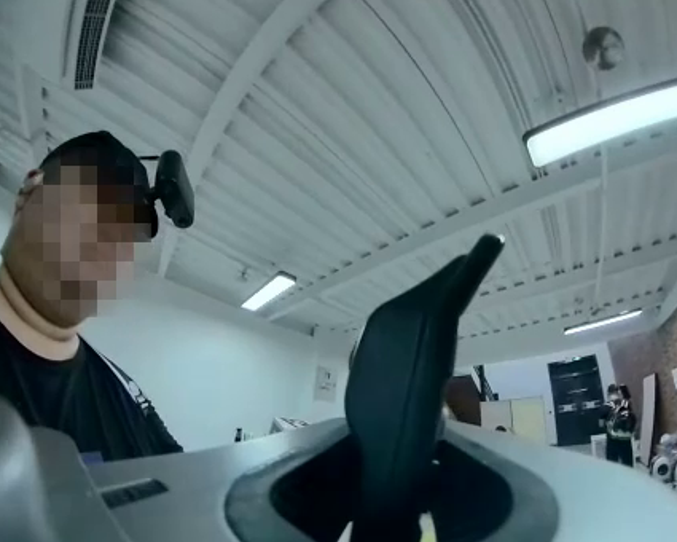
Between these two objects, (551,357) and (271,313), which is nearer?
(271,313)

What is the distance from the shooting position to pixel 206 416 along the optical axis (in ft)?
9.24

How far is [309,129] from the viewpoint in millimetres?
1481

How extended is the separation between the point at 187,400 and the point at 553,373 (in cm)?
1011.3

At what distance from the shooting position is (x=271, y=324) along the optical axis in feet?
12.93

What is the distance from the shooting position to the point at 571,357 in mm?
5493

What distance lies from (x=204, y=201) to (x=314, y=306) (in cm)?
211.3

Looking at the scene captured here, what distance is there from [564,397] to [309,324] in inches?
343.28

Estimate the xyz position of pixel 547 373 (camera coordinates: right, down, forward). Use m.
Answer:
(7.113, 3.467, 5.795)

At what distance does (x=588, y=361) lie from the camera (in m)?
4.96

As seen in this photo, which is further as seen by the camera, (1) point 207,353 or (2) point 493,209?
(1) point 207,353

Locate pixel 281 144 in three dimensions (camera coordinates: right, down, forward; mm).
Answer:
(-409, -856, 1594)

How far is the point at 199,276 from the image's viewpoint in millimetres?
3347

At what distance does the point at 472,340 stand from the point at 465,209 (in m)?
3.34

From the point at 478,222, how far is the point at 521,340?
322.1 centimetres

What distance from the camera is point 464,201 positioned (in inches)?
65.45

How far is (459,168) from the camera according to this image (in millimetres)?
1461

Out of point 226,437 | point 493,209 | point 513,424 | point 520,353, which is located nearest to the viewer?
point 493,209

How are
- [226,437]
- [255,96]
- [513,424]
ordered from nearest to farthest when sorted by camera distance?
[255,96] < [226,437] < [513,424]

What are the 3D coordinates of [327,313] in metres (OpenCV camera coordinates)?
(-0.187, 0.663, 3.806)

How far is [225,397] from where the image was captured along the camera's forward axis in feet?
10.09

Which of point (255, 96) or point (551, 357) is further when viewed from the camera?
point (551, 357)

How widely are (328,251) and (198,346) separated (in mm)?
2354
